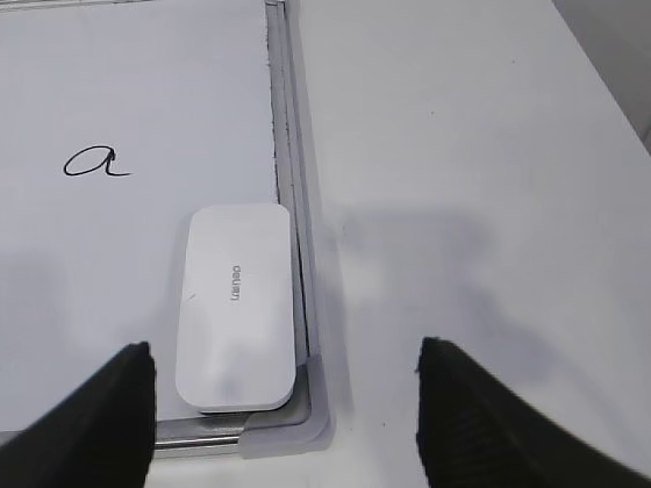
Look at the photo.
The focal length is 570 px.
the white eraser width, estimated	6.3 centimetres.
